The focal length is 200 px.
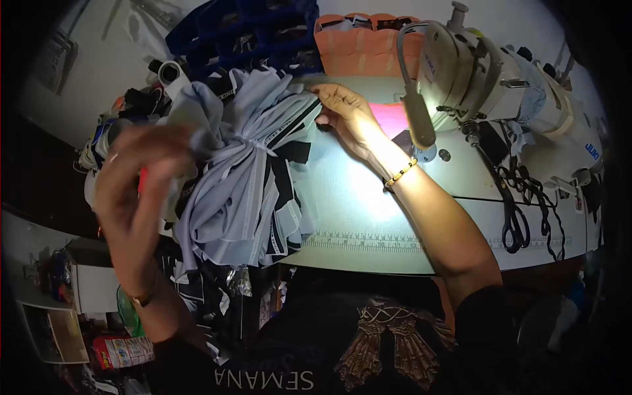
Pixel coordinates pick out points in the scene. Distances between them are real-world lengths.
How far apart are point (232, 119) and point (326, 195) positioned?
0.183 metres

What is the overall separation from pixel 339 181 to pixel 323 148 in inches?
2.50

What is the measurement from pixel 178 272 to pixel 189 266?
1.735ft

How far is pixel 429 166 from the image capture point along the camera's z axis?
0.943 ft

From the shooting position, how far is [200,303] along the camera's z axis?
606mm

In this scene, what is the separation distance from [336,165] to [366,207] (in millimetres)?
84

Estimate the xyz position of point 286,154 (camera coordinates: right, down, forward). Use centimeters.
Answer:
(-2.7, -6.6, 24.7)

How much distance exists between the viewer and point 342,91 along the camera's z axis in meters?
0.257

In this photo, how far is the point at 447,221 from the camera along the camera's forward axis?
21.1cm

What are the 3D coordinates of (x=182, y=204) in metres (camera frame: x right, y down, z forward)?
(-0.128, -0.002, 0.177)

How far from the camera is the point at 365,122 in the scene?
0.246 metres

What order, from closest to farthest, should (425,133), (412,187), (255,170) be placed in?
(425,133) → (255,170) → (412,187)

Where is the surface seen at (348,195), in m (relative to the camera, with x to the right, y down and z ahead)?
(0.062, -0.017, 0.311)

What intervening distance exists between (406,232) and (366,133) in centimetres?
15.6

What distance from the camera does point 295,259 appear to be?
30.6 cm

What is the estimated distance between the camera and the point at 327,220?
1.025 feet

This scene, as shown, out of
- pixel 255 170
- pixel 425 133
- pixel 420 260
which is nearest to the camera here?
pixel 425 133

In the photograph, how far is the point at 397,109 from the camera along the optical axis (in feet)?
1.070

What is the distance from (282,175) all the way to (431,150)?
25.4 cm

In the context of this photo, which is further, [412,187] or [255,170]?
[412,187]

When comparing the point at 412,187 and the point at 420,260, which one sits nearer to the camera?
the point at 412,187

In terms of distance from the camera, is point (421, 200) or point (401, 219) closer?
point (421, 200)

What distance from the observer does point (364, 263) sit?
0.920 ft
